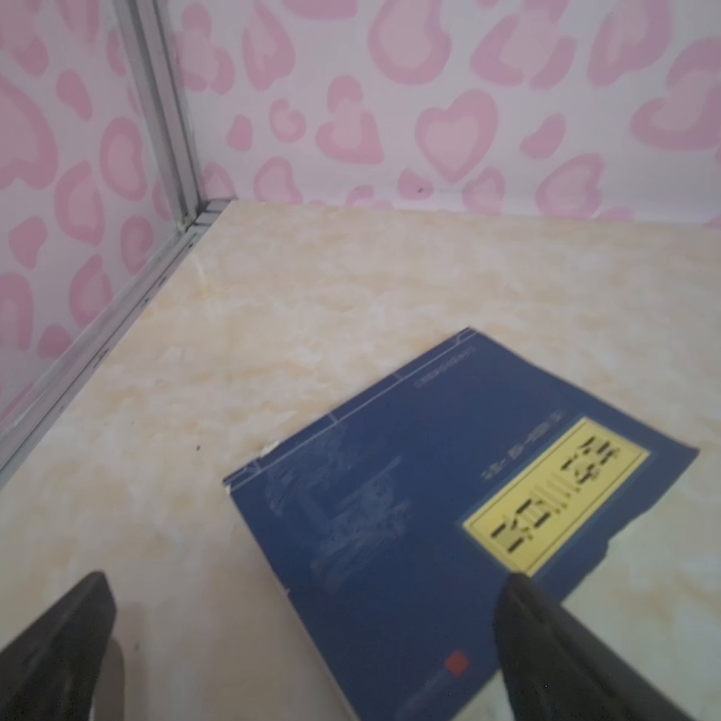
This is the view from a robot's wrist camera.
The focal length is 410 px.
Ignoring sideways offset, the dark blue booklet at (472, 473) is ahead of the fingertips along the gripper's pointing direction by 9.0 centimetres.
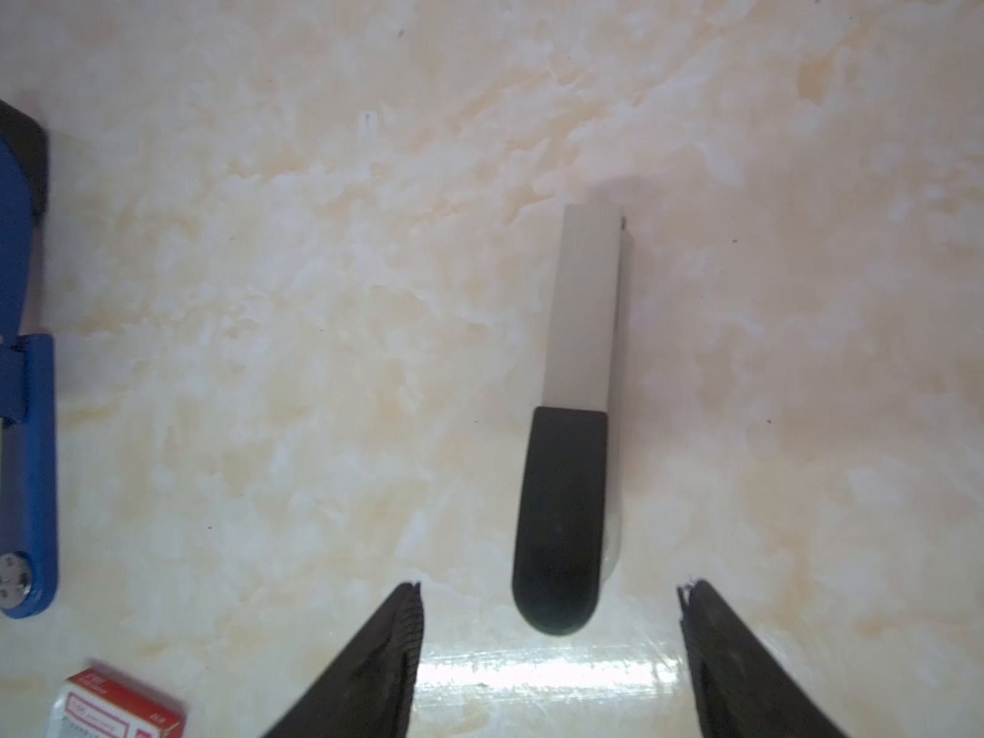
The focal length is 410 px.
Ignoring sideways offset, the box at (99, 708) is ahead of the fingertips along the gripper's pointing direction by 5.8 centimetres.
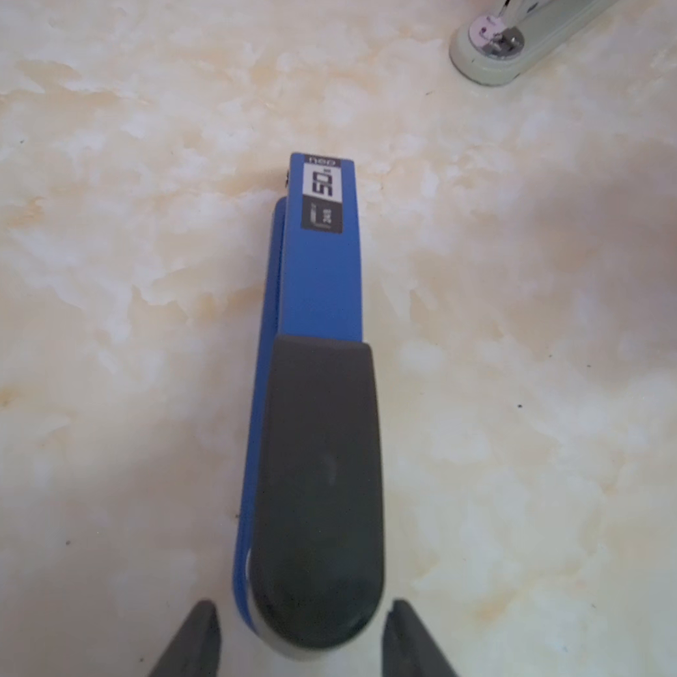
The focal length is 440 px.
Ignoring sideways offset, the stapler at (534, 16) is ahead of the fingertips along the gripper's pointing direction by 22.4 centimetres.
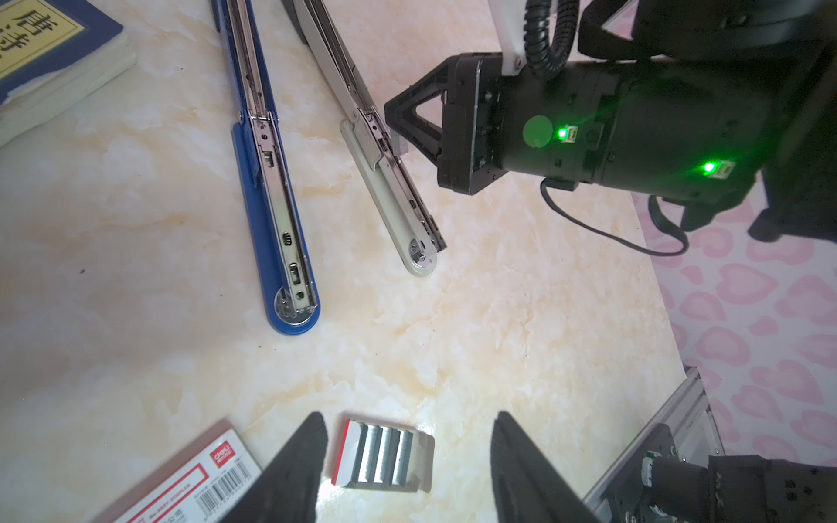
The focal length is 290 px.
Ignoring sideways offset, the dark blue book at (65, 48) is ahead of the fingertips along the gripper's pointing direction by 13.9 centimetres.
